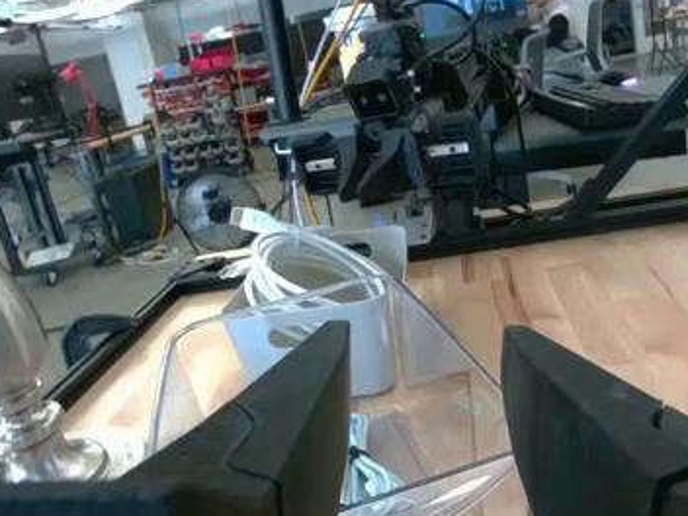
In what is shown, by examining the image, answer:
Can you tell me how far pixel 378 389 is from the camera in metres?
0.425

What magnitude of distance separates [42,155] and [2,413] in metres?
3.862

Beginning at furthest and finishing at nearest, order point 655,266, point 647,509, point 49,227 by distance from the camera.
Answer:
point 49,227 > point 655,266 > point 647,509

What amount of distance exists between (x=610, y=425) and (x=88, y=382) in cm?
57.3

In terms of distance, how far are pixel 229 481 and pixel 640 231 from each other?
2.303 feet

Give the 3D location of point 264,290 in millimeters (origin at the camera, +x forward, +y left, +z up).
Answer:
(479, 59, -24)

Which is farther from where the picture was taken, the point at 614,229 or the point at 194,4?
the point at 194,4

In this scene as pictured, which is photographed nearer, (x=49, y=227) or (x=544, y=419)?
(x=544, y=419)

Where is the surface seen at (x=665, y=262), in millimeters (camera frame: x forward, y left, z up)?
(593, -308, -5)

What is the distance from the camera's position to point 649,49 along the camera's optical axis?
11.048ft

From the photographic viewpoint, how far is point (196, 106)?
4005 mm

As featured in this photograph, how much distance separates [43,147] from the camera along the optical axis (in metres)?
3.827

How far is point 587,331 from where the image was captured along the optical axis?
0.509 metres

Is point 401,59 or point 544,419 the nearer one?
point 544,419

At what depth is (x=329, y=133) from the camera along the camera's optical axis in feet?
1.856

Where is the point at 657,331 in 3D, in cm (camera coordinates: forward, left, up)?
(49.1, -24.8, -5.8)

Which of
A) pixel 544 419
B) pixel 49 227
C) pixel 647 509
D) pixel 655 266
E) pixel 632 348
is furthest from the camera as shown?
pixel 49 227

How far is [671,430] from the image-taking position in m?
0.067

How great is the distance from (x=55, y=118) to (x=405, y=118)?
12.736 ft

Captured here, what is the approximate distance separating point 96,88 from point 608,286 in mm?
3993

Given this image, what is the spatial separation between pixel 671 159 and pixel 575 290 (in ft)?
1.187

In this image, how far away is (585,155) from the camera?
2.963ft

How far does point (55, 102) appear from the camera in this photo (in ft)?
12.829
